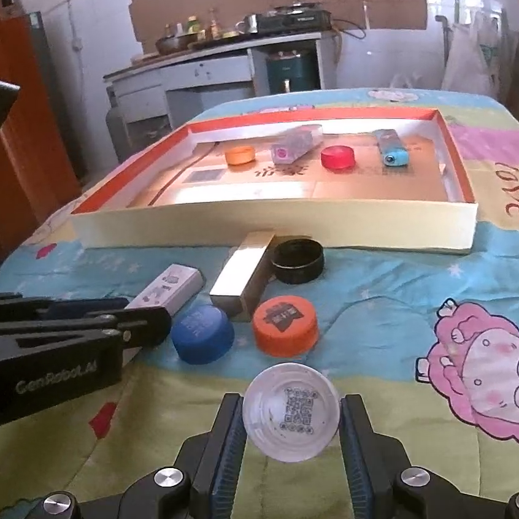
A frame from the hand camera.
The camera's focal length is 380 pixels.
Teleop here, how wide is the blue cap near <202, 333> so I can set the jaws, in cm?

2.9 centimetres

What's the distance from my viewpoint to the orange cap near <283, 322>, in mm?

169 millimetres

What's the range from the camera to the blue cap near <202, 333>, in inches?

6.7 inches

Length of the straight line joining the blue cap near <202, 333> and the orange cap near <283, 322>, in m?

0.038 metres

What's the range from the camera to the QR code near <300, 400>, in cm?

10.9 centimetres

